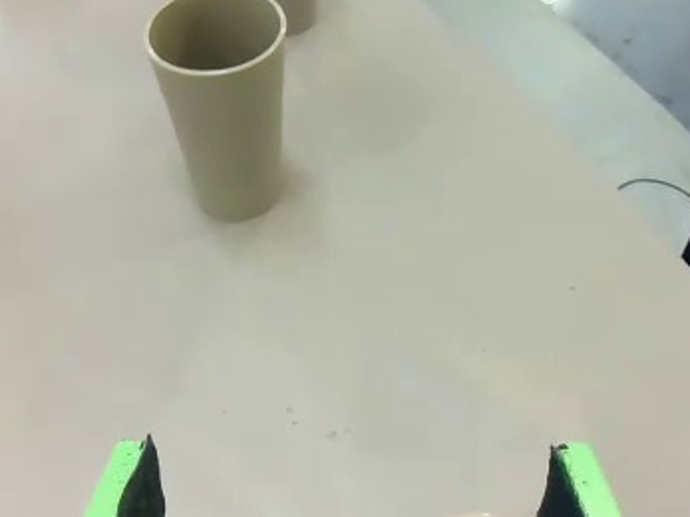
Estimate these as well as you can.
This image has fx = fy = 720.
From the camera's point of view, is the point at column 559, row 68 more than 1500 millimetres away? yes
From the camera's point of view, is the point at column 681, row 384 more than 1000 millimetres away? no
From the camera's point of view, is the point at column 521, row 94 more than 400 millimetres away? yes
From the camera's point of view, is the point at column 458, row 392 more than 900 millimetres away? no
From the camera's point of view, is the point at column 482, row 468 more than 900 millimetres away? no
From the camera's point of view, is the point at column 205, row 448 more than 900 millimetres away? no
